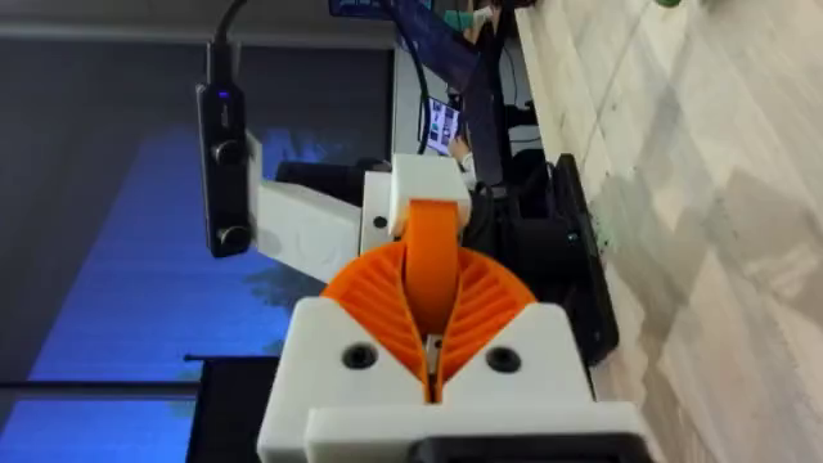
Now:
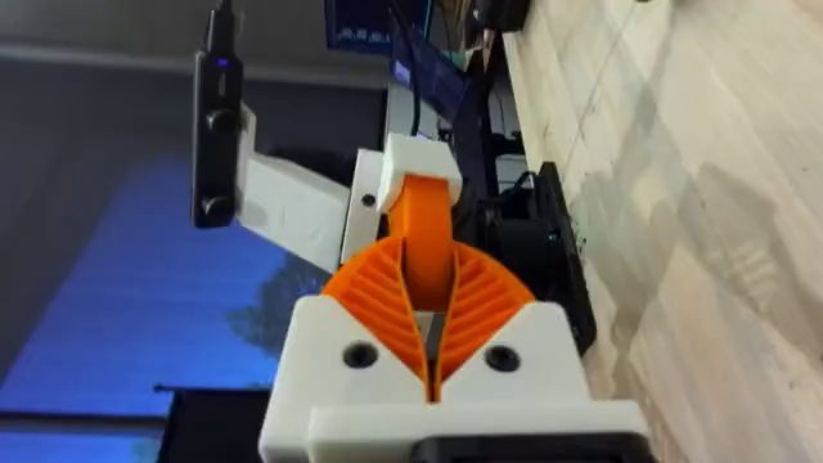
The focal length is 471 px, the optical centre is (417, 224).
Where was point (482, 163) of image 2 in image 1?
[495, 137]
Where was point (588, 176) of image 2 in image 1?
[608, 176]
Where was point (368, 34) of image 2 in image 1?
[371, 1]
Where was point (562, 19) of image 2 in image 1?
out of view
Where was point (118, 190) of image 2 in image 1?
[130, 167]
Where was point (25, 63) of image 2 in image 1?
[23, 39]
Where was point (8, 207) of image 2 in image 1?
[24, 188]
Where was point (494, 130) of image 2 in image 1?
[506, 101]
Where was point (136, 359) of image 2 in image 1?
[163, 332]
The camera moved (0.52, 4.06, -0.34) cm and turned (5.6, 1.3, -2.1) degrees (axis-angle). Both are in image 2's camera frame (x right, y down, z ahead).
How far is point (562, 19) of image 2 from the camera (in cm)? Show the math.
In image 1: out of view, so can't triangulate
Estimated depth ≈ 45.7 cm
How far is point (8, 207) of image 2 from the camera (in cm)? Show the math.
In image 1: (24, 188)
Lens distortion: small
Corrected for the turn = (24, 188) rotated by (-5.6, -1.3, 2.1) degrees = (8, 219)
Shift in y = 219 - 207 = 12 px
Pixels from centre = 219 - 224 = -5 px
Depth = (focal length · move down - pixels from centre · move ahead) / shift = (471 · 4.06 - (-5) · (-0.34)) / 12 = (1912.26 - 1.7) / 12 = 1910.56 / 12 = 159.2 cm
